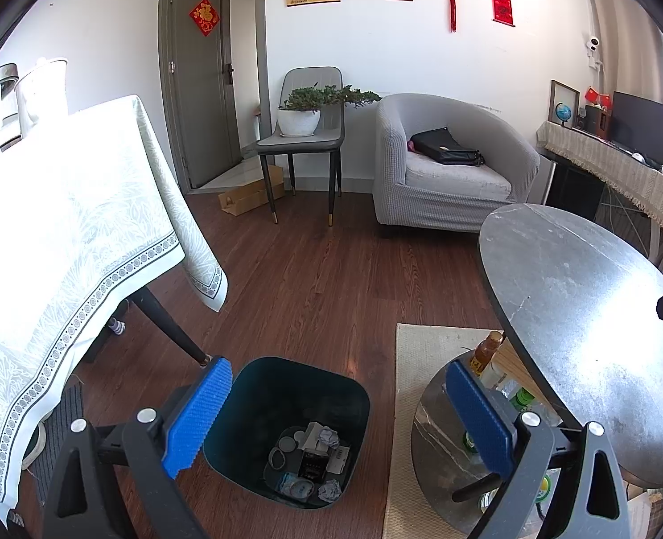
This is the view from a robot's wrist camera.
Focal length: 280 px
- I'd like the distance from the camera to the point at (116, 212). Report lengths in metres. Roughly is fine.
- That's 0.29 metres.
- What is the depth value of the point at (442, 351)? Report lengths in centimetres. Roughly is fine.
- Depth: 75 centimetres.
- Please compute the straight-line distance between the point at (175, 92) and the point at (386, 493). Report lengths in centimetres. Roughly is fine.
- Looks like 253 centimetres.
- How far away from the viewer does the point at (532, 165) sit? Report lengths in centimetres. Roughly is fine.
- I'd estimate 84 centimetres.
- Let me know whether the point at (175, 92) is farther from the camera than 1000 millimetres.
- Yep
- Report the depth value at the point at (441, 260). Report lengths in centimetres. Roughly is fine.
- Its depth is about 112 centimetres.
